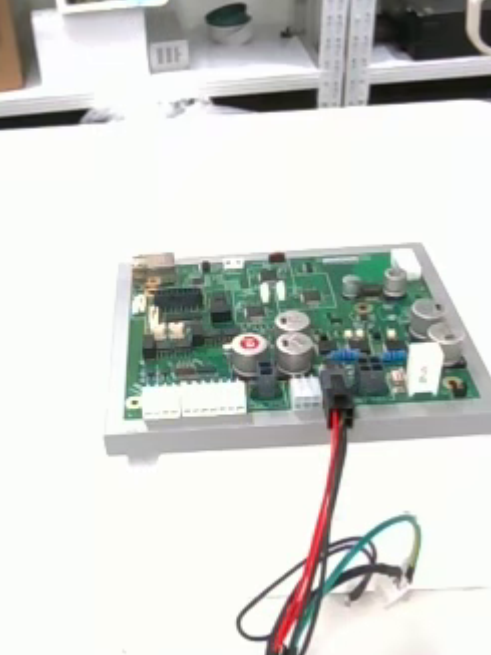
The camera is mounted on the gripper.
The range from the camera to pixel [331, 351] is seventeen inches.
The distance between the lens and pixel [173, 419] is fifteen inches.
The distance separating pixel [173, 419] and pixel [5, 59] is roughly ninety-six inches.
